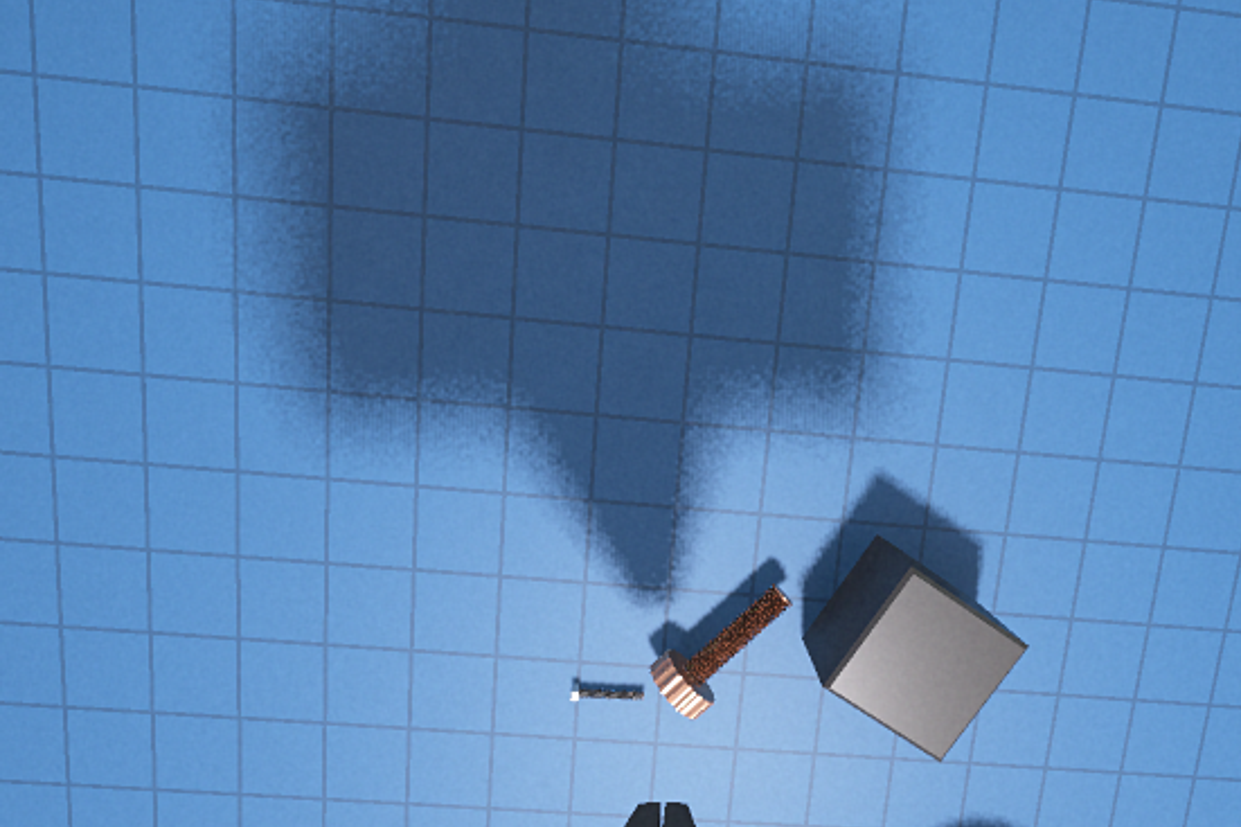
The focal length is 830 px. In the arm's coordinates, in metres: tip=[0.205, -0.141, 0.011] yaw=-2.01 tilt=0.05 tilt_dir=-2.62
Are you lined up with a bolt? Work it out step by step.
Bolt: pixel (692, 674)
Where the gripper would land: (666, 693)
Gap right in the picture ~ 0.007 m
Gap up in the picture ~ 0.010 m
Picture right, in the arm's axes = (cos(yaw), sin(yaw)) = (cos(-2.01), sin(-2.01)) = (-0.425, -0.905)
Picture up, in the arm's axes = (-sin(yaw), cos(yaw)) = (0.905, -0.425)
Move = gap right * picture right + gap up * picture up = 0.007 * (-0.425, -0.905) + 0.010 * (0.905, -0.425) = (0.006, -0.011) m
Goal = tip + move = (0.205, -0.141) + (0.006, -0.011) = (0.211, -0.152) m
Length of the move = sqrt(0.006**2 + (-0.011)**2) = 0.013 m
Lined up (within 0.02 m)? 0.013 < 0.02, so yes
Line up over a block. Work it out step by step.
Block: pixel (911, 650)
Where the gripper would land: (666, 693)
Gap right in the picture ~ 0.060 m
Gap up in the picture ~ 0.026 m
Picture right, in the arm's axes = (cos(yaw), sin(yaw)) = (cos(-2.01), sin(-2.01)) = (-0.425, -0.905)
Picture up, in the arm's axes = (-sin(yaw), cos(yaw)) = (0.905, -0.425)
Move = gap right * picture right + gap up * picture up = 0.060 * (-0.425, -0.905) + 0.026 * (0.905, -0.425) = (-0.002, -0.065) m
Goal = tip + move = (0.205, -0.141) + (-0.002, -0.065) = (0.203, -0.206) m
Length of the move = sqrt((-0.002)**2 + (-0.065)**2) = 0.065 m
Lined up before the move (within 0.02 m)? 0.065 >= 0.02, so no
